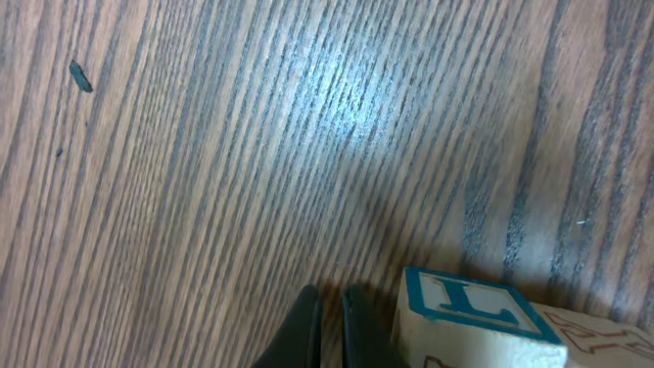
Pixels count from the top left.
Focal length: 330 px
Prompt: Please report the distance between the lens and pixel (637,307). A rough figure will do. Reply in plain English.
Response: Roughly 83 millimetres from the viewpoint.

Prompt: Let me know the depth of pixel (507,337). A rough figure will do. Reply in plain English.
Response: 65 millimetres or so.

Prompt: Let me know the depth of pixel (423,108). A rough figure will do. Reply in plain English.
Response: Roughly 91 millimetres from the viewpoint.

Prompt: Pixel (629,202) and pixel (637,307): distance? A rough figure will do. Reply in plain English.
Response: The distance is about 27 millimetres.

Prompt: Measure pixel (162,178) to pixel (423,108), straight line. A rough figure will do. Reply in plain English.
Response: About 86 millimetres apart.

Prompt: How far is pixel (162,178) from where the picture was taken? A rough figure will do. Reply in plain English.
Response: Depth: 110 millimetres.

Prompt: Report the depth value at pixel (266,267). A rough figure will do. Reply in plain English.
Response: Maybe 105 millimetres.

